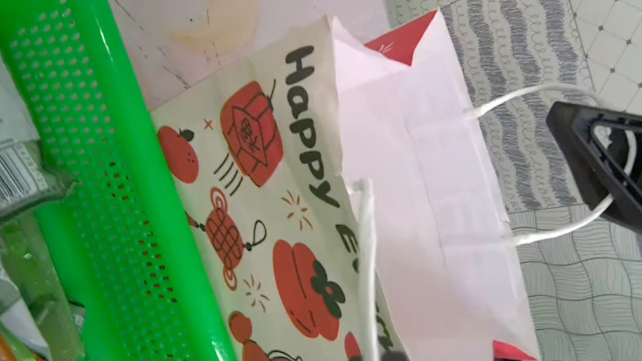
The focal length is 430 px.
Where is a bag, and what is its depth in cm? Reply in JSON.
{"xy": [326, 113], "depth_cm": 16.8}
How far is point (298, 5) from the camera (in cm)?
54.7
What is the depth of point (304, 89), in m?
0.175
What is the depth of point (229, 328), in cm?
28.4
